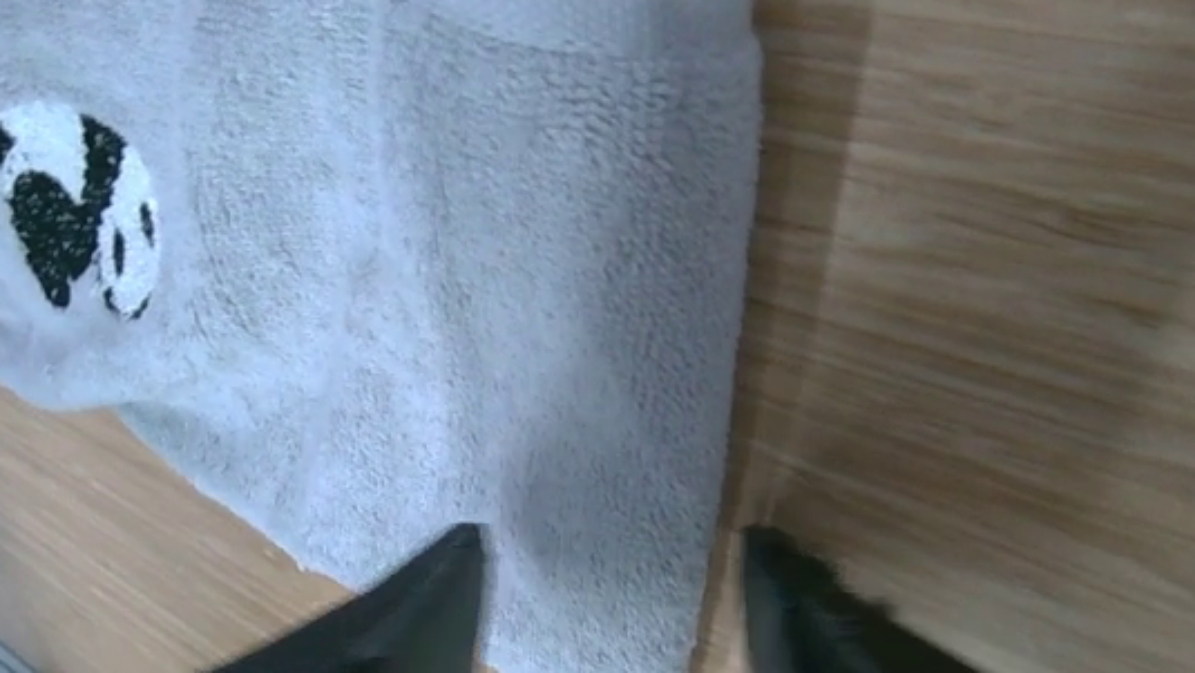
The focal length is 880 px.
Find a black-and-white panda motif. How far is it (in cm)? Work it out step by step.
Pixel: (74, 177)
Opposite edges: (56, 106), (106, 306)
Apparent size = √((106 − 56)² + (306 − 106)²) = 206 px
Actual size ≈ 4.4 cm
Depth = focal length × actual size ÷ apparent size = 880 × 4.4 ÷ 206 = 18.8 cm
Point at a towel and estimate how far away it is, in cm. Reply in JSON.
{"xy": [362, 204], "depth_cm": 14.8}
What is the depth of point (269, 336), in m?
0.179
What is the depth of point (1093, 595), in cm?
12.2
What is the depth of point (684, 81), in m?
0.108
